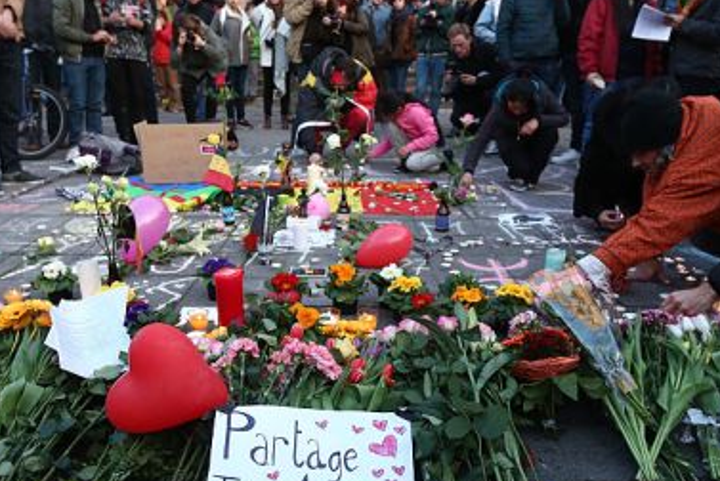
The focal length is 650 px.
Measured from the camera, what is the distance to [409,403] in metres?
2.03

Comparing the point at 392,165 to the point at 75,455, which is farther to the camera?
the point at 392,165

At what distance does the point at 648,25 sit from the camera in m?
5.60

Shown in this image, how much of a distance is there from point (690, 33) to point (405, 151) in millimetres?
2677

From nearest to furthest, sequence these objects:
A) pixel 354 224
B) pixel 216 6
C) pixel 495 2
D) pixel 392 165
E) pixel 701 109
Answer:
pixel 701 109, pixel 354 224, pixel 392 165, pixel 495 2, pixel 216 6

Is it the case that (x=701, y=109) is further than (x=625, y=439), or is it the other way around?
(x=701, y=109)

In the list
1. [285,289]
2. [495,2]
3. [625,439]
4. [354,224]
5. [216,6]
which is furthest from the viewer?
[216,6]

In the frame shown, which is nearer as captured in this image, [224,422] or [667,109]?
[224,422]

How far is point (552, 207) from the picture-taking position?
17.8ft

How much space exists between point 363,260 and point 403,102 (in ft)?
13.7

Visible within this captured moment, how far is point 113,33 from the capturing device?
694cm

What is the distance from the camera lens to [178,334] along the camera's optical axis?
1.84 m

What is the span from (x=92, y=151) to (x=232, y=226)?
2473mm

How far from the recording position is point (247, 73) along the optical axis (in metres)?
10.7

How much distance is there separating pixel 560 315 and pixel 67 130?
6847 mm

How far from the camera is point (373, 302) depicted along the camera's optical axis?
3238 mm

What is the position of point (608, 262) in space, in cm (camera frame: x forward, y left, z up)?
(310, -116, -11)

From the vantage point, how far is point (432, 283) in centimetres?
369

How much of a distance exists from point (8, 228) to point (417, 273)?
2994 mm

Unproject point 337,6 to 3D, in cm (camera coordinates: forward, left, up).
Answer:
(804, 29, 283)

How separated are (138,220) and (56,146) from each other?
4.68 m

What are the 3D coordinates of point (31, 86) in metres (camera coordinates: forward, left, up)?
(7.35, 3.72, 1.73)

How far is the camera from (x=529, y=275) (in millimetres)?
3857
